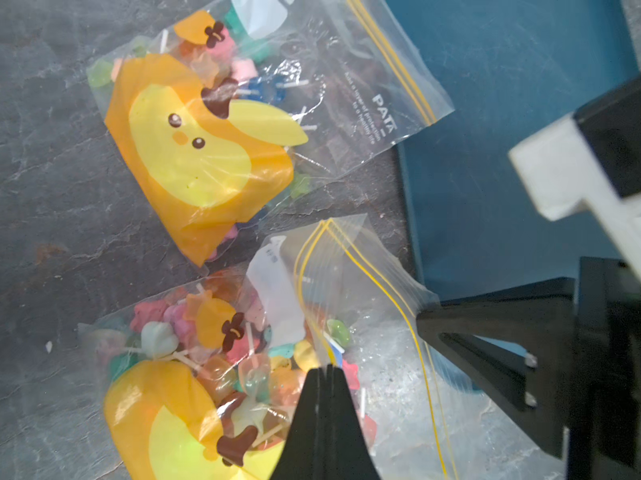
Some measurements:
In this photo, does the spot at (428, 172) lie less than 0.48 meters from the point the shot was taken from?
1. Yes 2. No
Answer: 1.
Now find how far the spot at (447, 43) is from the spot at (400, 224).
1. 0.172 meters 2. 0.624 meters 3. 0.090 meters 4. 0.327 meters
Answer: 1.
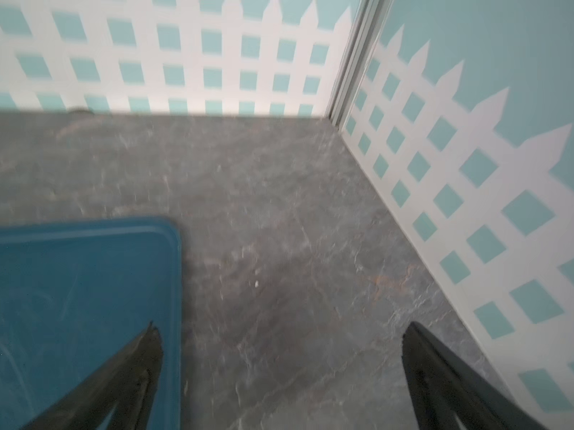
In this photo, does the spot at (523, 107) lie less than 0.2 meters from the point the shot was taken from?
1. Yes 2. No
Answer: 2.
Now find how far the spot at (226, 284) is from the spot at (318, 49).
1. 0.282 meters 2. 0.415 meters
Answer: 2.
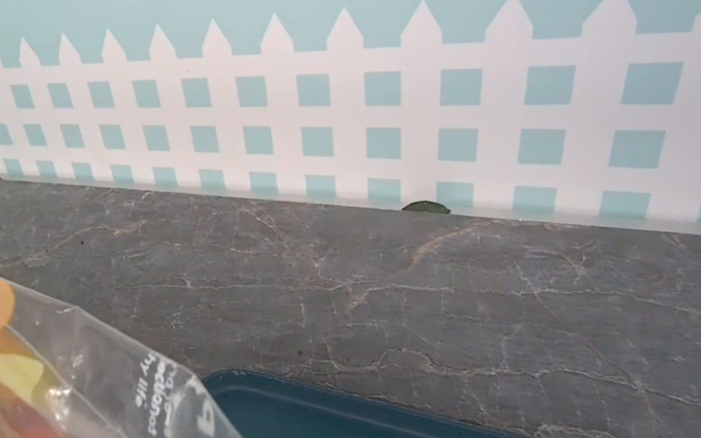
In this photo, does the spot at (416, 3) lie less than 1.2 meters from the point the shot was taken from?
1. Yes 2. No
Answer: 1.
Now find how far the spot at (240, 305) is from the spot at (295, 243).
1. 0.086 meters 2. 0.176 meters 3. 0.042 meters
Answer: 1.
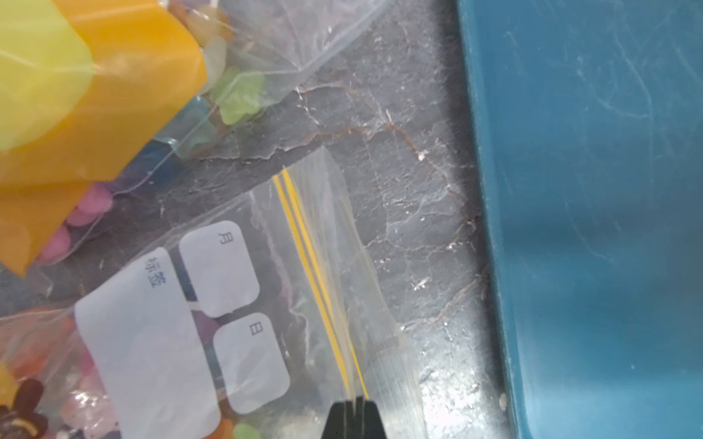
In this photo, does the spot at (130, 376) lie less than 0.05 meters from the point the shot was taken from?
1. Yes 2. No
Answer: 2.
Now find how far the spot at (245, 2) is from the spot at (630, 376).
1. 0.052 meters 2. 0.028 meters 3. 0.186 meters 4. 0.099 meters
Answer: 3.
